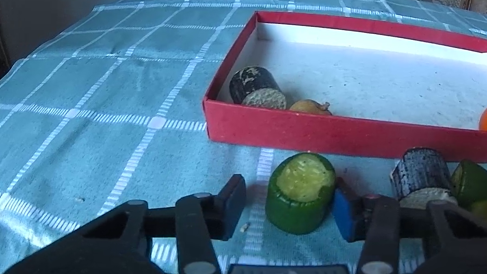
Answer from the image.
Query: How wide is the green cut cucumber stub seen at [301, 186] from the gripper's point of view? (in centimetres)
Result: Somewhere near 3.1 centimetres.
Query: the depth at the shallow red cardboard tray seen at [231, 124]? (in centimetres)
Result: Approximately 18.6 centimetres.
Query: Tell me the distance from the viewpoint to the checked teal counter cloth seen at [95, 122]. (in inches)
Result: Roughly 8.3 inches.
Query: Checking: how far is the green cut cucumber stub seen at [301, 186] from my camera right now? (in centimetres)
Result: It's 14.0 centimetres away.
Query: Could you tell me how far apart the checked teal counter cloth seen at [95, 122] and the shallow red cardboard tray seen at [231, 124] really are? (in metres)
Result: Somewhere around 0.123 metres.
